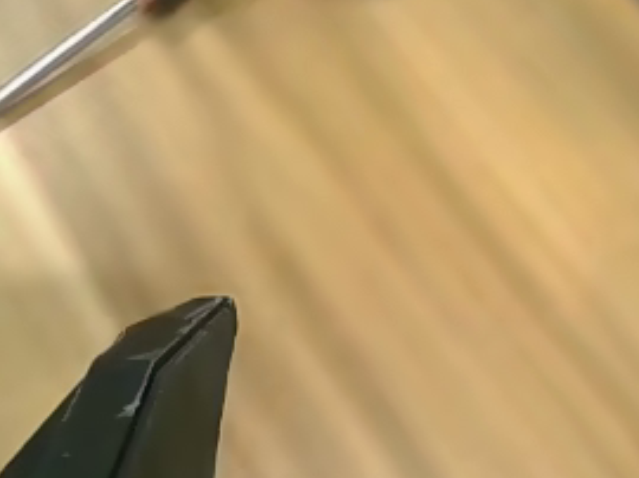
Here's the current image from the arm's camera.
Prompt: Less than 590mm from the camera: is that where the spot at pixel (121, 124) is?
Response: yep

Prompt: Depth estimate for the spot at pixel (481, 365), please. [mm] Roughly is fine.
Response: 280

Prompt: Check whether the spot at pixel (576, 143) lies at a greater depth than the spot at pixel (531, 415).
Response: yep

